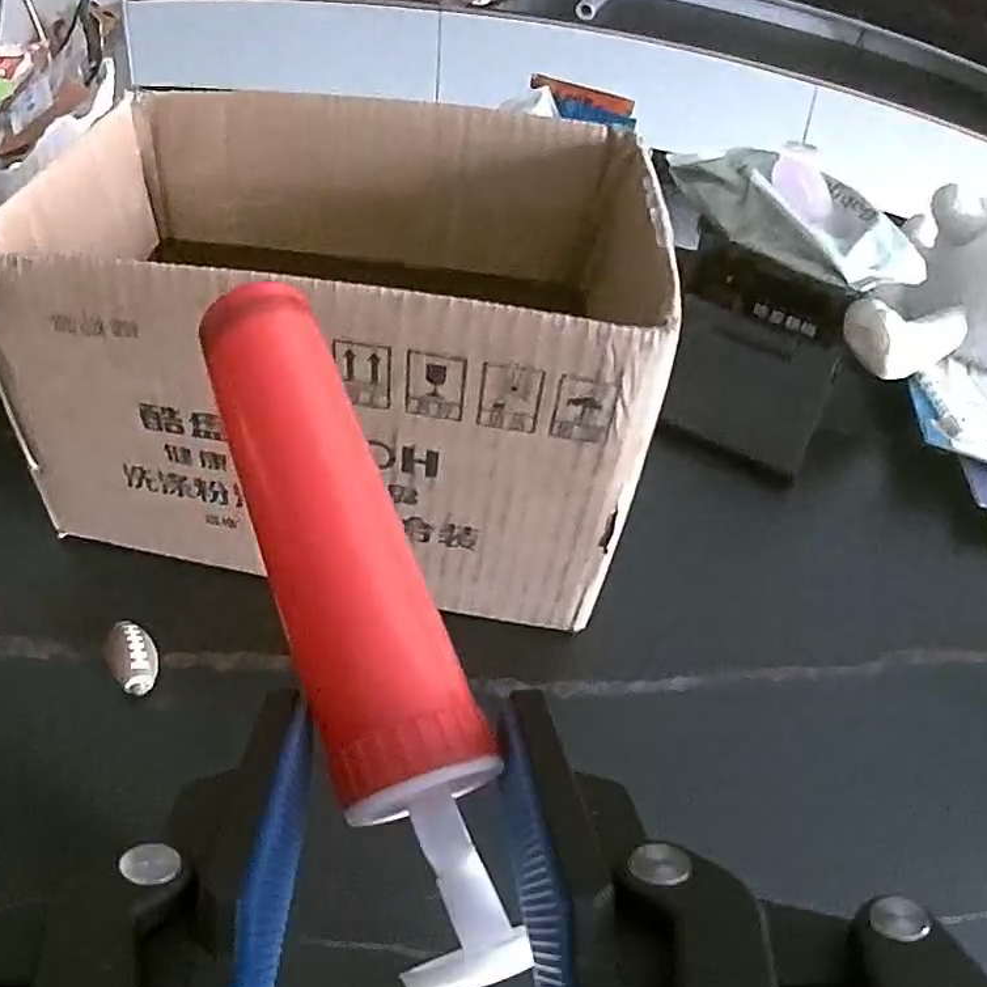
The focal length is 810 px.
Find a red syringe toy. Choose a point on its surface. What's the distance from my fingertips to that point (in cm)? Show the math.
Where the fingertips would meet: at (411, 719), depth ≈ 12.9 cm
Red syringe toy: at (407, 738), depth ≈ 10.7 cm
Ahead = object depth − fingertip depth = 10.7 − 12.9 = -2.2 cm
Right of the fingertips ≈ -0.1 cm
Down from the fingertips ≈ -0.3 cm
Total distance = √(ahead² + right² + down²) = √((-2.2)² + (-0.1)² + (-0.3)²) = 2.2 cm
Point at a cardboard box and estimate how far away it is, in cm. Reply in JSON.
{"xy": [487, 271], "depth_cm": 34.2}
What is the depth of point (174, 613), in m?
0.321
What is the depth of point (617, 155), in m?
0.304
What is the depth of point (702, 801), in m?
0.266
